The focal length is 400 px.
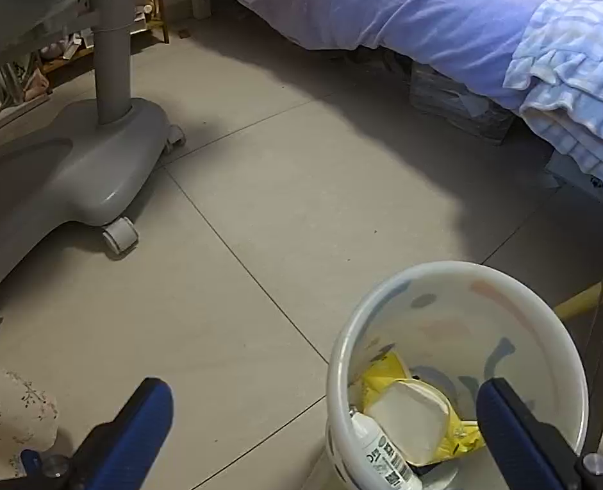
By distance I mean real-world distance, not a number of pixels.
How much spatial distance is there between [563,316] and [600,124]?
0.316m

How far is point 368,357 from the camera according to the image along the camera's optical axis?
343 millimetres

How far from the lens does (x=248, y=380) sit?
20.77 inches

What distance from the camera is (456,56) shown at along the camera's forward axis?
24.21 inches

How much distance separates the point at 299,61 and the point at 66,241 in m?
0.844

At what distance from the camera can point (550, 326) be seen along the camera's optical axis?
24.6cm

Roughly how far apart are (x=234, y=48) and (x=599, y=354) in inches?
52.42

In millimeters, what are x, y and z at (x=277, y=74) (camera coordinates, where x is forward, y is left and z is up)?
(1075, 73, 499)

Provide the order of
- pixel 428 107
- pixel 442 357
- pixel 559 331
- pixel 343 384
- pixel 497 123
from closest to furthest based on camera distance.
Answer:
pixel 343 384 → pixel 559 331 → pixel 442 357 → pixel 497 123 → pixel 428 107

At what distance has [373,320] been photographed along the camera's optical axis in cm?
26.8

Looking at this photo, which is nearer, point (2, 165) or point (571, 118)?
point (571, 118)

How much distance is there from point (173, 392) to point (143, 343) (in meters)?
0.097

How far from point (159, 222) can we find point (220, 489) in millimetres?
482

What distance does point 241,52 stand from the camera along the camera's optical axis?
1181 millimetres

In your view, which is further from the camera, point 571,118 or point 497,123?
point 497,123

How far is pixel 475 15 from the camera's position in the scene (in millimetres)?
557

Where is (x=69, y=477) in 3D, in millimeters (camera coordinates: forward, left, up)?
(63, 51, -48)

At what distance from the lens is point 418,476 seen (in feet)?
1.019

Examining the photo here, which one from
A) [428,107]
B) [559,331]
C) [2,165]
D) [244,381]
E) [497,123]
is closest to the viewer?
[559,331]

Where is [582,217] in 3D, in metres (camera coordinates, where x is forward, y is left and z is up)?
(0.746, -0.649, 0.078)

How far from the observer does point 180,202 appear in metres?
0.745

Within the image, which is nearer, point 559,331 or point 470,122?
point 559,331

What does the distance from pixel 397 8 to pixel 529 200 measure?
497 mm
